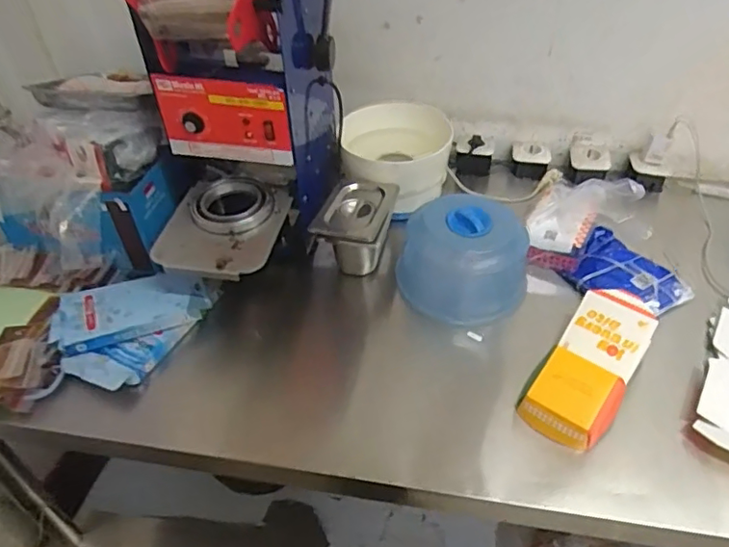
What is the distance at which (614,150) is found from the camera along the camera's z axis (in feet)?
3.786

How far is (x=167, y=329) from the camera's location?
86.8 centimetres

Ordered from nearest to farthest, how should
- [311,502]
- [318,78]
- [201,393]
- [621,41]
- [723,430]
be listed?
[723,430]
[201,393]
[318,78]
[621,41]
[311,502]

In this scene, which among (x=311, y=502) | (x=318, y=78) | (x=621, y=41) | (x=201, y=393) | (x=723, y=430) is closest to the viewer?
(x=723, y=430)

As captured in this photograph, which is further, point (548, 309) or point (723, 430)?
point (548, 309)

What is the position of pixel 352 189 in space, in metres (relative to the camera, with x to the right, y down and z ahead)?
(-0.019, -0.152, 1.019)

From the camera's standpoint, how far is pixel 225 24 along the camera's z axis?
698mm

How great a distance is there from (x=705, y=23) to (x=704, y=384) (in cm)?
67.5

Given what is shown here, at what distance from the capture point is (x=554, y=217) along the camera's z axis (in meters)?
0.993

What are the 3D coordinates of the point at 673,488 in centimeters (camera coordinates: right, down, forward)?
(38.5, 26.8, 67.1)

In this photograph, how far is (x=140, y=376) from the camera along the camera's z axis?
2.717 ft

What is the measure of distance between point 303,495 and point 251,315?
0.574 metres

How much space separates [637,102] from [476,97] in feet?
1.070

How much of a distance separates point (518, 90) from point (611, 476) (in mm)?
787

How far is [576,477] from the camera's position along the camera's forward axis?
69.9cm

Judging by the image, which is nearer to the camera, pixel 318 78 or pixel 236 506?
pixel 318 78

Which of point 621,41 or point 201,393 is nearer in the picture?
point 201,393

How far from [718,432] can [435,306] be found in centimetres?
42.6

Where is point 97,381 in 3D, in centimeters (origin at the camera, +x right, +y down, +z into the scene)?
(-37.5, 15.3, 82.5)

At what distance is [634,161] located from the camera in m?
1.146

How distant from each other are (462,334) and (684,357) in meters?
0.337

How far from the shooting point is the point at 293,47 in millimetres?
882

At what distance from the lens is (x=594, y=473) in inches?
27.45
